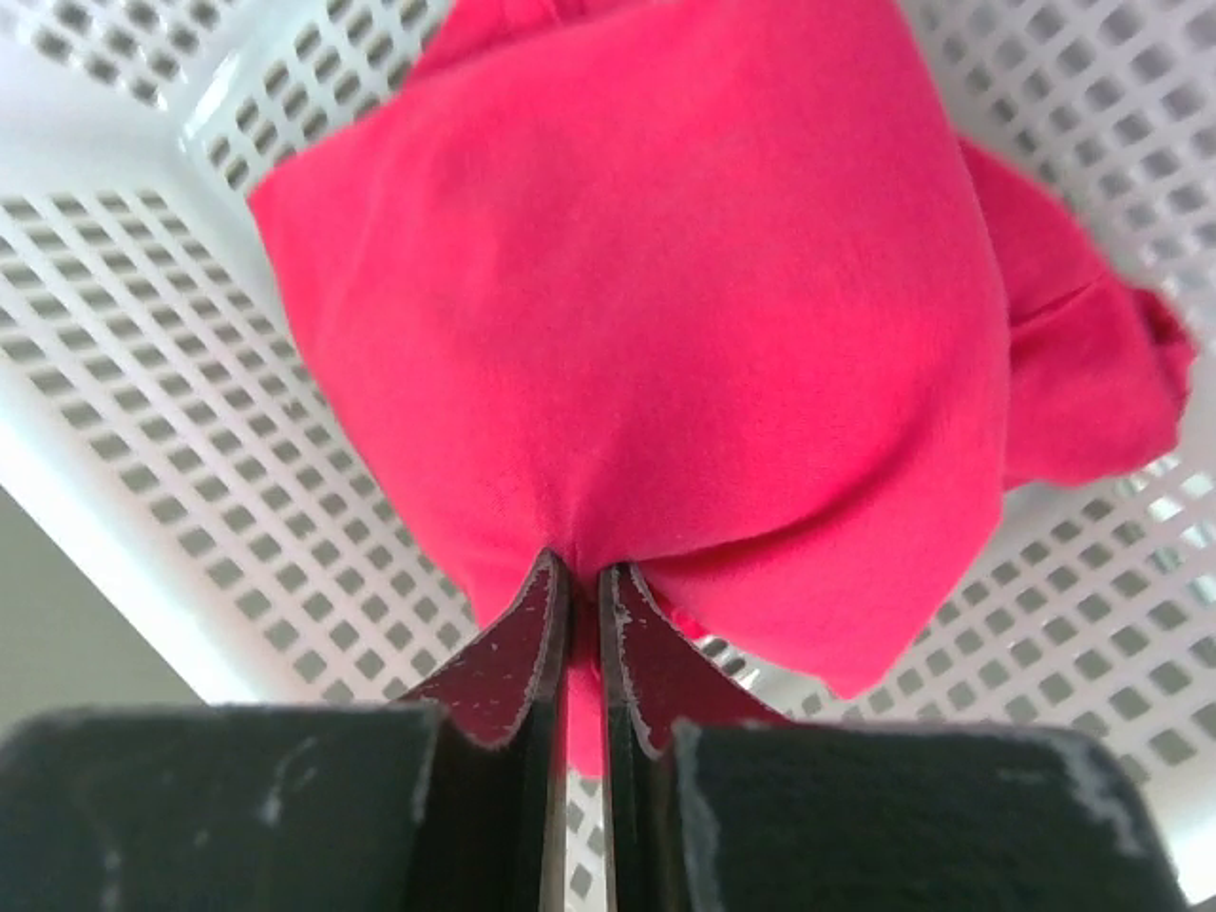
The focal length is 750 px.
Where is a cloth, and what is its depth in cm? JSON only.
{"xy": [665, 285], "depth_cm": 15.3}
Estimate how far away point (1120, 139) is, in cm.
17.1
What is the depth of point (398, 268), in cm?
18.5
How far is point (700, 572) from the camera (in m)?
0.148
